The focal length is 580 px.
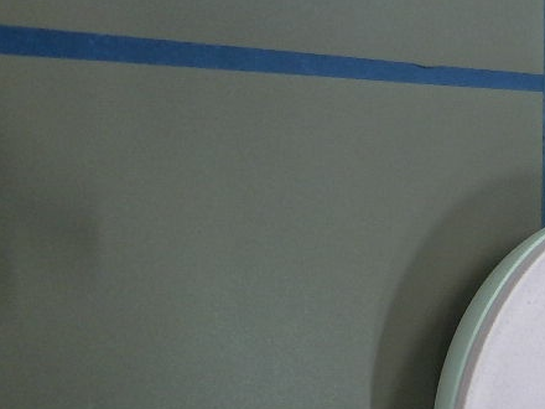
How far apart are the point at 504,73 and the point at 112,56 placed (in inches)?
8.35

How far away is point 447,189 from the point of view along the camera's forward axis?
29.8 cm

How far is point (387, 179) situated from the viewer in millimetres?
280

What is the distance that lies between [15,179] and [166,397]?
10.4 cm

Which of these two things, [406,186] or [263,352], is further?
[406,186]

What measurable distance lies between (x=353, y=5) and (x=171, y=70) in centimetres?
9.4

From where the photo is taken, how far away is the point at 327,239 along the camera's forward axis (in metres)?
0.267

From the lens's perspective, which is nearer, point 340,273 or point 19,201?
point 19,201

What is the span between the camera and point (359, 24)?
0.265 m

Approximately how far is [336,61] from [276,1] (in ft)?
0.126

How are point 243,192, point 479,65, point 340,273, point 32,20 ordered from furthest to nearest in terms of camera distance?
1. point 479,65
2. point 340,273
3. point 243,192
4. point 32,20

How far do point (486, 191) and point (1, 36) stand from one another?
243 mm

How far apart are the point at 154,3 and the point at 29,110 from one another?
62mm

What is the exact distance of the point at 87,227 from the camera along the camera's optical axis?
218mm

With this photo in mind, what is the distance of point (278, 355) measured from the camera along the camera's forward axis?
0.260 meters

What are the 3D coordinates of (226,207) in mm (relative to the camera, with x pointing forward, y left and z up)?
(243, 19, -1)

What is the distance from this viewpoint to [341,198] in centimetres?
26.9

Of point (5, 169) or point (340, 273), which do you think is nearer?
point (5, 169)

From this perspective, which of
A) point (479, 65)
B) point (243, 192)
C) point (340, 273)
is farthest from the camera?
point (479, 65)

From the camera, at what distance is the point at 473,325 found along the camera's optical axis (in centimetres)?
27.8

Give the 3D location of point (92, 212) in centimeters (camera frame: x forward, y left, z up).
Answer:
(21.9, 6.7, -0.3)

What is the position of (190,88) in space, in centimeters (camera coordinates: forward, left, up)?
(23.1, 3.3, 4.7)

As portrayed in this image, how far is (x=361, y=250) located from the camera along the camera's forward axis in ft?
0.906
